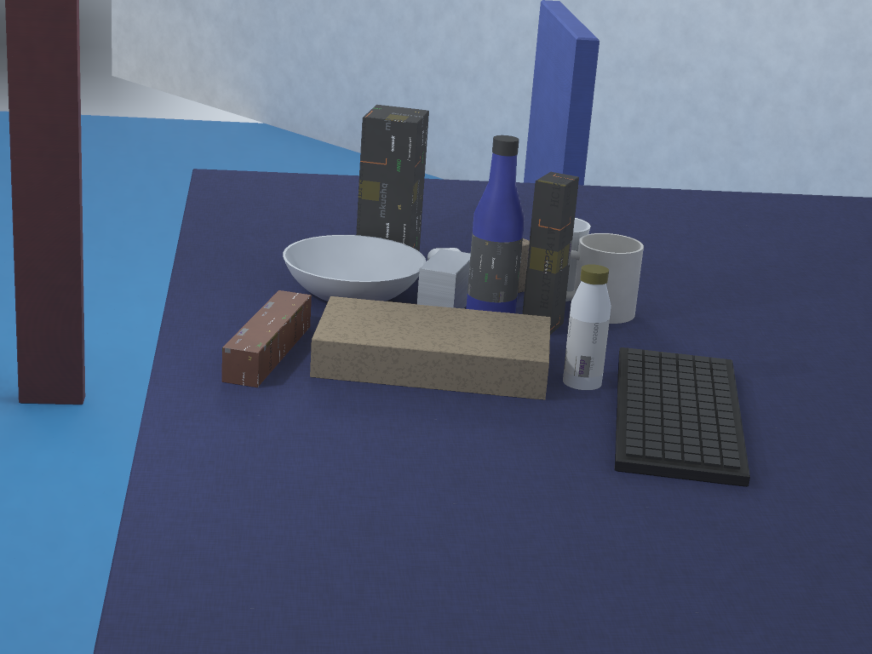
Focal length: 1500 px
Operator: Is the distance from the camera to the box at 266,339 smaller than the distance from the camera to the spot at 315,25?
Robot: yes
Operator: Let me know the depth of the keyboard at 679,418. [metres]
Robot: 1.56 m
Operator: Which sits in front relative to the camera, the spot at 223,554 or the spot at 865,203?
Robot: the spot at 223,554
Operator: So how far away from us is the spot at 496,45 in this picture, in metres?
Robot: 5.33 m
